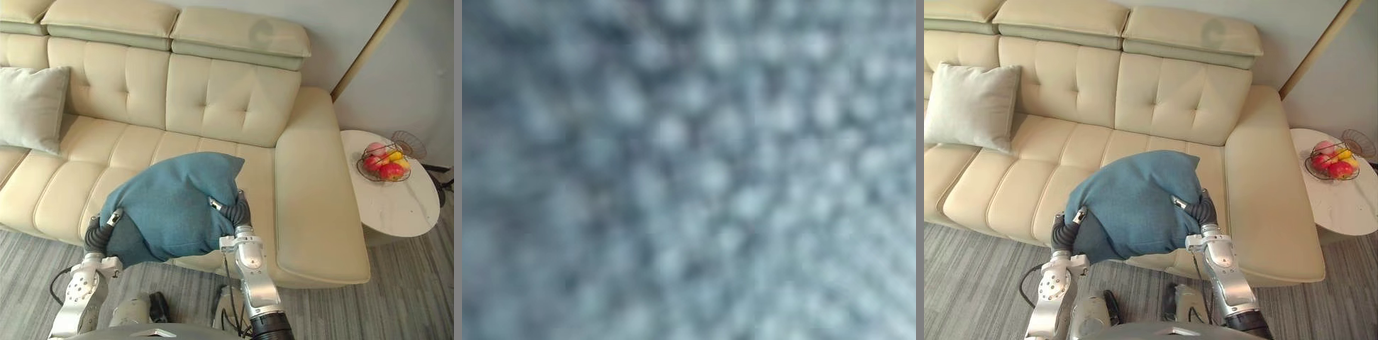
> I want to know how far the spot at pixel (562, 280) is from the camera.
Around 3.6 cm
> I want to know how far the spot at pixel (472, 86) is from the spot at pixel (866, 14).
Around 3.6 cm
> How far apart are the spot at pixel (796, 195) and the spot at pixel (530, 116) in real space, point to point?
Around 2.4 cm
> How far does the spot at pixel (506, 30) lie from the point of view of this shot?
Around 3.3 cm
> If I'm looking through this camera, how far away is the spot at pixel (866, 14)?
Around 4.3 cm
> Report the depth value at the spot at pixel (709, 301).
Around 4.1 cm
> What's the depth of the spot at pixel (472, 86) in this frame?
Around 3.3 cm
